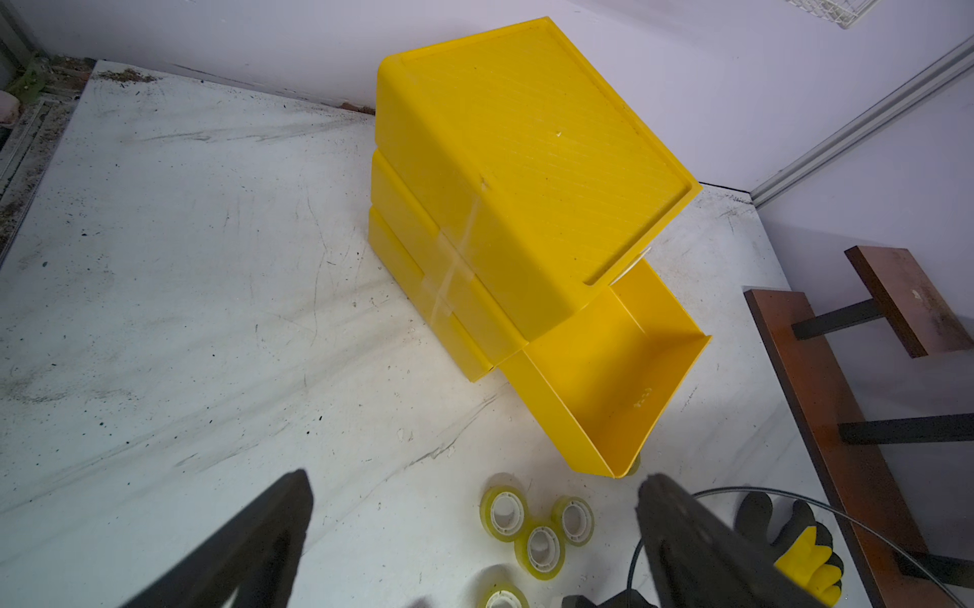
[request] gripper to the yellow-green tape roll at [539, 545]: go left or go right?
[reply] Right
[request] Gripper-frame vertical error to the yellow-green tape roll at [539, 545], in millimetres? Roughly is fine.
[reply] Down 285 mm
[request] The yellow-green tape roll at [539, 545] — how far ahead of the fingertips along the approach axis, in millimetres? Roughly is fine.
[reply] Around 146 mm
